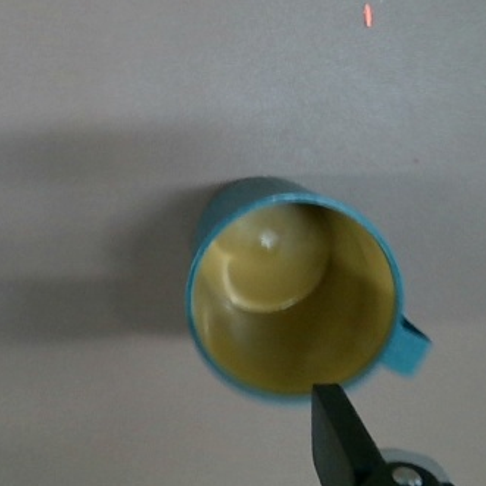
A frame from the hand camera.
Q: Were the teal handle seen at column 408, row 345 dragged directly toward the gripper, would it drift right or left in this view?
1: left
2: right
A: 1
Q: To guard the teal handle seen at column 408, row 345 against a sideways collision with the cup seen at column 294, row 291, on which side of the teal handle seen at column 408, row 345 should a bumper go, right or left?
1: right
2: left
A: 2
